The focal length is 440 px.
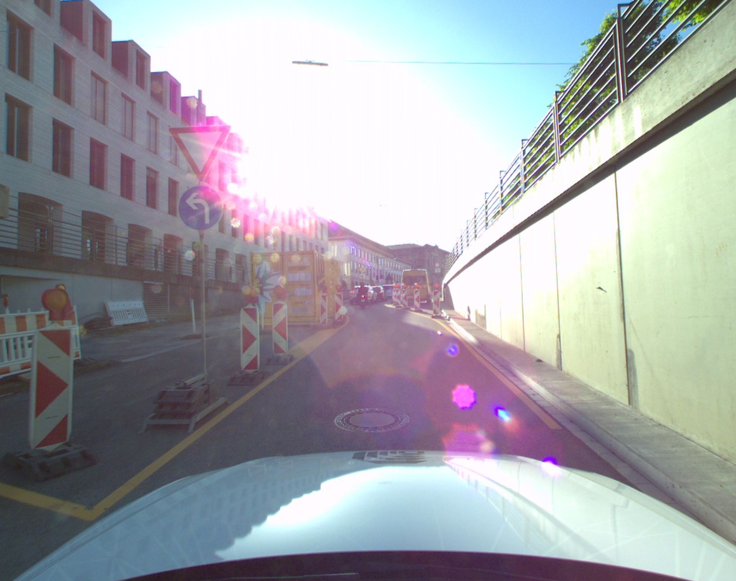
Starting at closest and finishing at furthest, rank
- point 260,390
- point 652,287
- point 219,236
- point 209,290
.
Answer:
point 652,287
point 260,390
point 209,290
point 219,236

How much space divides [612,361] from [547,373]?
1.56 meters

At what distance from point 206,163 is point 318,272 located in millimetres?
11033

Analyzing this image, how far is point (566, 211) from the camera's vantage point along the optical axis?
6.28 m

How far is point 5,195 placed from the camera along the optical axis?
690cm

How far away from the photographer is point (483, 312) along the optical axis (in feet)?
43.1

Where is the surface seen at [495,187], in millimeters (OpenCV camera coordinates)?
(3246, -2595, 11050)

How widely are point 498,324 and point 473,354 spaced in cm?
197

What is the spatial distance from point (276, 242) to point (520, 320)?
4485 centimetres

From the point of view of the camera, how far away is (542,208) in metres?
7.17

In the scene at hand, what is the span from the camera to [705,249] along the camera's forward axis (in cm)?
346

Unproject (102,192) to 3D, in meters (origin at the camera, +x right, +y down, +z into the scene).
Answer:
(-14.66, -5.40, 24.87)

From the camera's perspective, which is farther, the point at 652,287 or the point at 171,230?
the point at 171,230

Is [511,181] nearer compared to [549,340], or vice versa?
[549,340]

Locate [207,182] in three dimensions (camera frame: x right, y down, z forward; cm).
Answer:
(-212, -142, 592)

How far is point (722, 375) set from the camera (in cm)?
334

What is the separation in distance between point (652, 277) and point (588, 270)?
1.42 metres

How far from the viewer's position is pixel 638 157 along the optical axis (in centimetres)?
435

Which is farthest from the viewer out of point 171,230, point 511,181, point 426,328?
point 171,230

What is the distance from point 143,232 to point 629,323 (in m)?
31.5

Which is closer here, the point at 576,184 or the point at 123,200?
the point at 576,184

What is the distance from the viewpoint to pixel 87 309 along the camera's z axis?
16053mm

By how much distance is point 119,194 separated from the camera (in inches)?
1034
